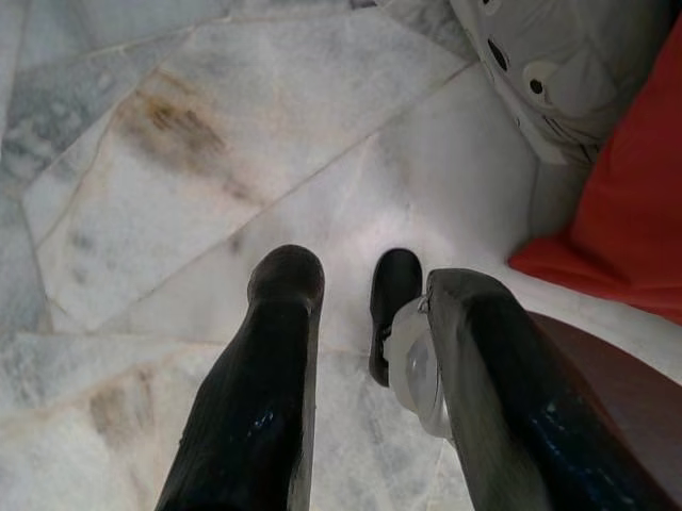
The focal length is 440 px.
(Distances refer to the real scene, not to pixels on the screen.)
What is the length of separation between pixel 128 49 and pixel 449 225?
522 mm

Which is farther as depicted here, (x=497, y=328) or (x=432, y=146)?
(x=432, y=146)

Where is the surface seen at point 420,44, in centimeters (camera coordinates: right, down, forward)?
(11.4, -30.0, 61.4)

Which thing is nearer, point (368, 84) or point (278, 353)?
point (278, 353)

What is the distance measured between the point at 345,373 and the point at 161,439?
0.928ft

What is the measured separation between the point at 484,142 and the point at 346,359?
36.8cm

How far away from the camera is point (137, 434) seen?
0.621 meters

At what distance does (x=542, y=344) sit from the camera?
0.223 ft

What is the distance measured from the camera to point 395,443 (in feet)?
2.033

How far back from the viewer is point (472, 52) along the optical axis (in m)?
0.614

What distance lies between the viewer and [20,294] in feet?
2.026

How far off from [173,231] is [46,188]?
192mm

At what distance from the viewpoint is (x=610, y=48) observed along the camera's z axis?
0.396 meters

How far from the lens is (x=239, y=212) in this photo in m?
0.617

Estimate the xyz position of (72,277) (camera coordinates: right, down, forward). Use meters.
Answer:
(-0.384, 0.034, 0.618)

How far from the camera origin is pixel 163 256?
618mm

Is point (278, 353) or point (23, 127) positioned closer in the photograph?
point (278, 353)

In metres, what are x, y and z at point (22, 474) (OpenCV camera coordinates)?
(-0.457, 0.318, 0.621)

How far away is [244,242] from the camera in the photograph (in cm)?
61.7

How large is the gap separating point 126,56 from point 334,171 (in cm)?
34.0

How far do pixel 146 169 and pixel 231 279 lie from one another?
7.82 inches
